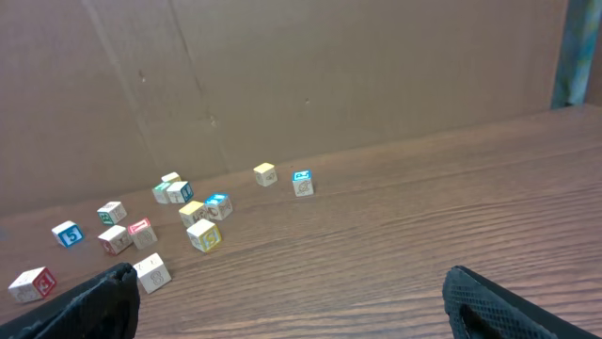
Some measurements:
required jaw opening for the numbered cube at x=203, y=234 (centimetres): 4.1
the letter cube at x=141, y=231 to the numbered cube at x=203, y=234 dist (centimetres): 11.5
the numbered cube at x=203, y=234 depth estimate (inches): 16.0
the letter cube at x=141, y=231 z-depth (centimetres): 45.1
